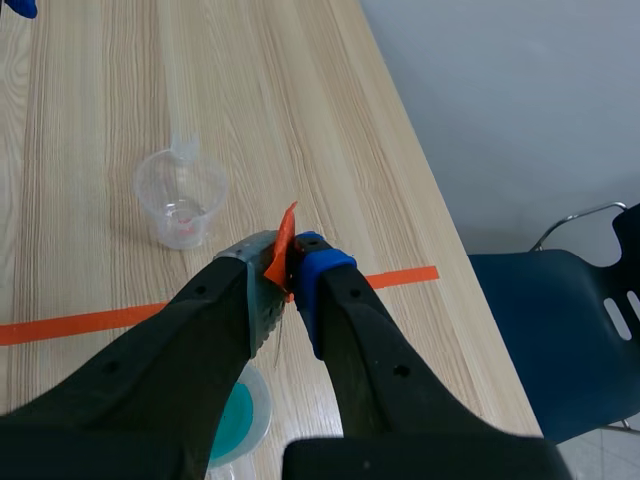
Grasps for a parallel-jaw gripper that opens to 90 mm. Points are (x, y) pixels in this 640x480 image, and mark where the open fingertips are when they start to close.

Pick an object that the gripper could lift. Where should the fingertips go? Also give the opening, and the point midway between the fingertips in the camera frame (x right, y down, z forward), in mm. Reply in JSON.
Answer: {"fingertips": [[197, 214], [218, 238]], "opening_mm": 37, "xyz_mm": [-129, -12, 425]}

